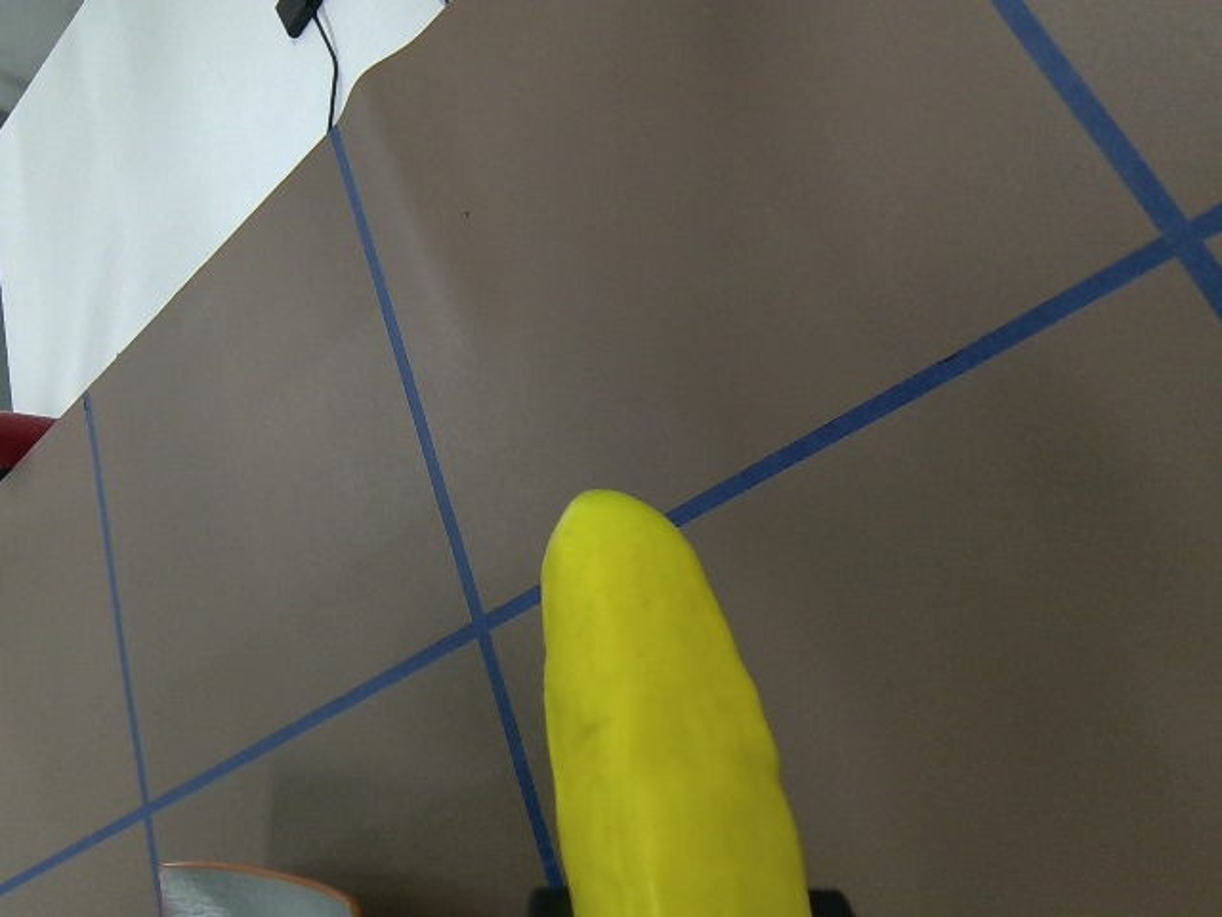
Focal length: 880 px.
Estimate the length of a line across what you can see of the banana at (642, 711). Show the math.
Real size ≈ 4.0 cm
Endpoints: (547, 725), (756, 695)
Size in the image = √((756 − 547)² + (725 − 695)²) = 211 px
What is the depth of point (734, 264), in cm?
45.6
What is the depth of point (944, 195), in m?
0.40
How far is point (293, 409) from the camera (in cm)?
66.2
